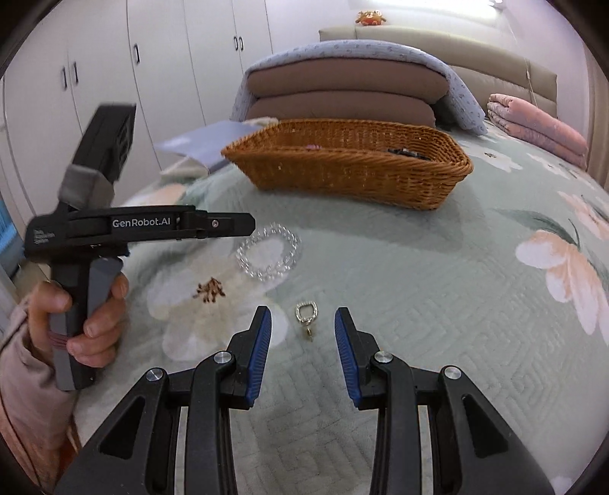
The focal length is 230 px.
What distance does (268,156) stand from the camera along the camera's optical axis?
22.7 cm

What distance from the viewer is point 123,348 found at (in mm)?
137

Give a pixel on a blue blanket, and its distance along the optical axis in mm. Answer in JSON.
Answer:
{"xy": [343, 91], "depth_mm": 566}

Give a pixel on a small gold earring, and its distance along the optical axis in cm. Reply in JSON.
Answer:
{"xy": [305, 318], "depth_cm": 15.0}

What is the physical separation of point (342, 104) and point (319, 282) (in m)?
0.619

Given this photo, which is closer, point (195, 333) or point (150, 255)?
point (195, 333)

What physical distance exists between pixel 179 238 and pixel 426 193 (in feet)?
0.715

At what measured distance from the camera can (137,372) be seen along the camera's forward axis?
122 millimetres

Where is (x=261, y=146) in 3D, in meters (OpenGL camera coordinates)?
(-0.063, 0.161, -0.321)

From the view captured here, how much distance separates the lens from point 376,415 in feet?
0.315

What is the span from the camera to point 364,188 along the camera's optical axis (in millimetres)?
238

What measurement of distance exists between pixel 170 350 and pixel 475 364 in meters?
0.203

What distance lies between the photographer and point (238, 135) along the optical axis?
0.487 meters

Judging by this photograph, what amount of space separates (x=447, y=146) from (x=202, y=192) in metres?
0.358

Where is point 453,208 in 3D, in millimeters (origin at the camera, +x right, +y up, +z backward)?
(173, 52, -227)

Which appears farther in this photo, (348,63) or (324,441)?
(348,63)

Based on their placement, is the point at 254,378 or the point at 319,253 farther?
the point at 319,253

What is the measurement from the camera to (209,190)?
33.0 cm

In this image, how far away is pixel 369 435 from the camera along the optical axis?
0.291 ft
